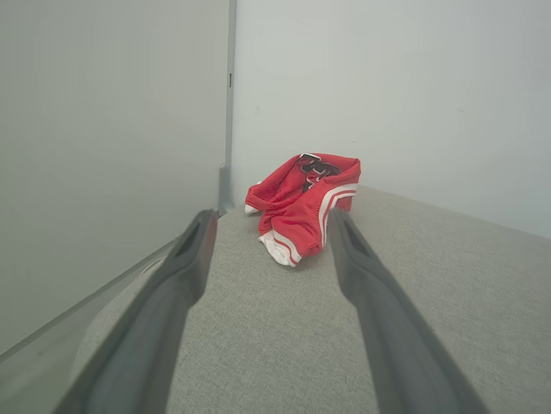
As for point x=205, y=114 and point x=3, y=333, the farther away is point x=205, y=114.
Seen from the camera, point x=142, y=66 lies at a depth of 57.2 centimetres.
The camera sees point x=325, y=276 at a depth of 31.2 centimetres.
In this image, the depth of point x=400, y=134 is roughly 65.1 centimetres.
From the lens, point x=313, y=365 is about 23.2 centimetres away.
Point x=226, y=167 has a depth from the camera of 93.7 centimetres.
